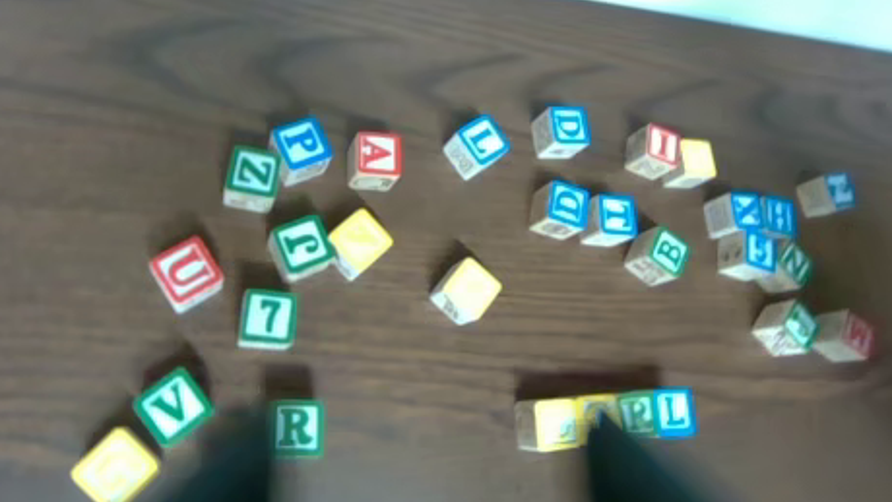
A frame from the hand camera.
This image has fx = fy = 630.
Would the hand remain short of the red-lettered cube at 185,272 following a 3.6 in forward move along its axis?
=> Yes.
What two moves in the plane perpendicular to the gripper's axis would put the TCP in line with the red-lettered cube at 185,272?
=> Left by 5.3 in and down by 4.5 in.
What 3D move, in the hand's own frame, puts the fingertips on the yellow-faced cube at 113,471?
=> Left by 6.1 in, down by 7.3 in and forward by 6.0 in.
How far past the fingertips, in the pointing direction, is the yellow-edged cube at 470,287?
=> 10.7 in.
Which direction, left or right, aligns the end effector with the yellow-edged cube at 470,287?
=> Right.
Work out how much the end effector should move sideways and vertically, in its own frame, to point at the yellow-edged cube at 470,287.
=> Right by 1.1 in and down by 6.0 in.
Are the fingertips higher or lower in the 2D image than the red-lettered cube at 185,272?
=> Lower.
